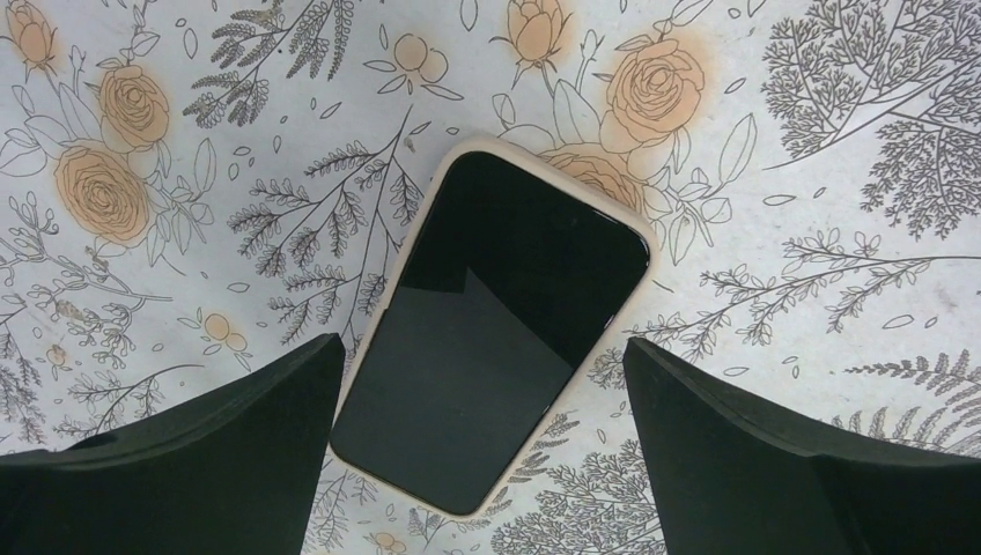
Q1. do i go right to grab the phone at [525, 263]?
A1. yes

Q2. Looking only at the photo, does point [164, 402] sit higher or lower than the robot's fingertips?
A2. lower

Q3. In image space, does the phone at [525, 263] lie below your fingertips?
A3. no

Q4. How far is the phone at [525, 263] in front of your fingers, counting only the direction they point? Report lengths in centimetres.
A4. roughly 2.6 cm

